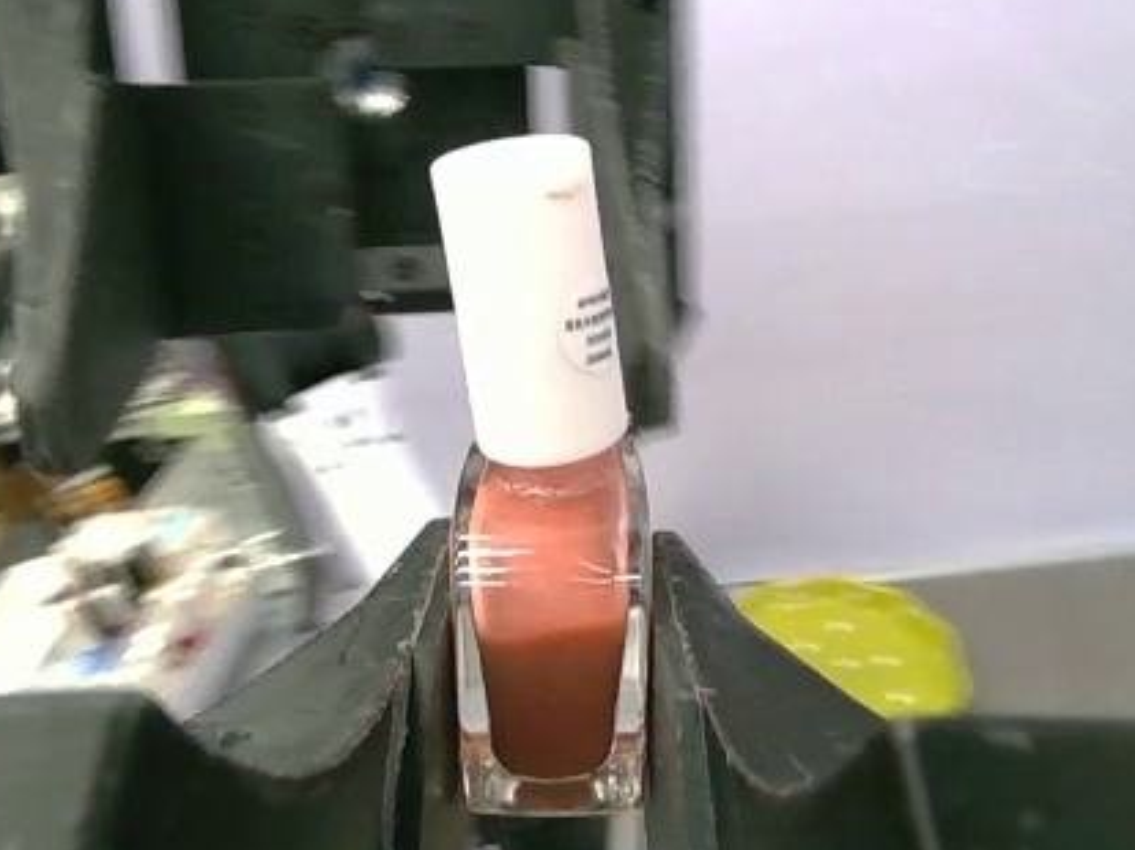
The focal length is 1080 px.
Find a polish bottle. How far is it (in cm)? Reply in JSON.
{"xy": [552, 536], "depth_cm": 10.7}
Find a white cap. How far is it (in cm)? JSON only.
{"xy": [519, 226], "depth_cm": 9.9}
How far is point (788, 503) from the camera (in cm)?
86.0
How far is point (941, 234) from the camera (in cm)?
72.9
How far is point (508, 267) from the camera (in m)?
0.101
